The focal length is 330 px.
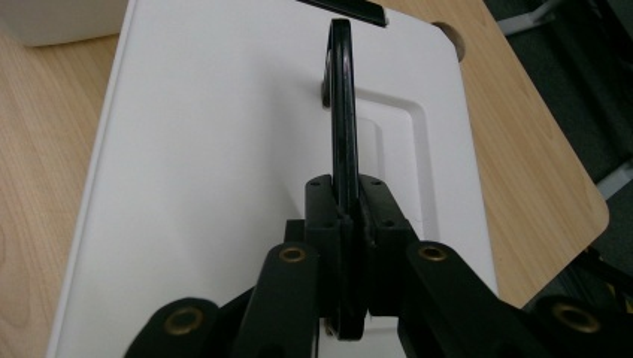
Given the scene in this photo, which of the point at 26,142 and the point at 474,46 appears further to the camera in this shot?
the point at 474,46

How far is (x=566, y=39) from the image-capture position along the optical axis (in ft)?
4.783

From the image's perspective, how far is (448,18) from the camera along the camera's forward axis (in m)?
0.349

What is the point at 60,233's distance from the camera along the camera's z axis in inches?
7.77

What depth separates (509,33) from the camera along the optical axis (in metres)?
1.313

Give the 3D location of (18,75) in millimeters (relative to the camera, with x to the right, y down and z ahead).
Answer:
(-193, -68, 210)

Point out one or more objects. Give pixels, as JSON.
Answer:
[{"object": "black clip", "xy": [351, 8]}, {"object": "white lid", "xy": [224, 149]}]

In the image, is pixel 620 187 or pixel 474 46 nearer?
pixel 474 46

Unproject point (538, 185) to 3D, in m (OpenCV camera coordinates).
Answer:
(0.228, 0.006, 0.329)

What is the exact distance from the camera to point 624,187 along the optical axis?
134.4 cm

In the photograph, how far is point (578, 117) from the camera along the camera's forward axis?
1.364 metres

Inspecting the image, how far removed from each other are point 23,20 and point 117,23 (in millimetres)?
50

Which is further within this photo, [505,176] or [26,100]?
[505,176]

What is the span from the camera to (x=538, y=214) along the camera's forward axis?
32.0 cm

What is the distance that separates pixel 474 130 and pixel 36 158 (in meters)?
0.355

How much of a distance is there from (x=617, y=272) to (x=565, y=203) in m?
1.146

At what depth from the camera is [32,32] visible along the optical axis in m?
0.200

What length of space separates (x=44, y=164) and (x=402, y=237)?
0.230 meters
